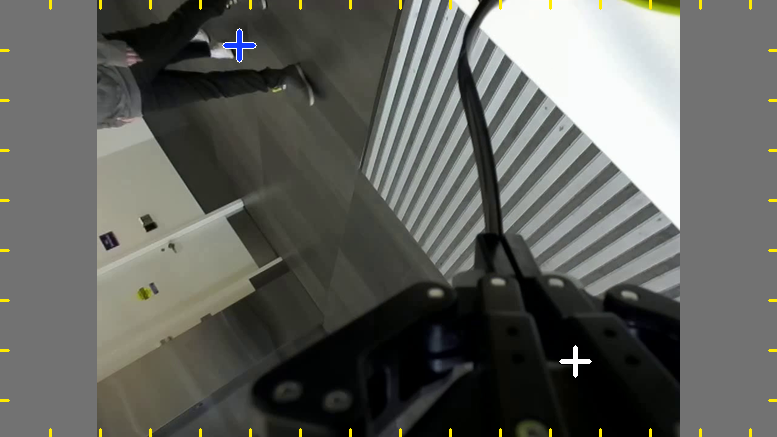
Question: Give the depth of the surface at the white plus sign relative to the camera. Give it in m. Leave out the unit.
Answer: 0.1

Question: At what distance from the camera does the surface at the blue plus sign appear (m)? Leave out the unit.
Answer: 2.9

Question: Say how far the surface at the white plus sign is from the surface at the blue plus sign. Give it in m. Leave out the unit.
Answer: 3.2

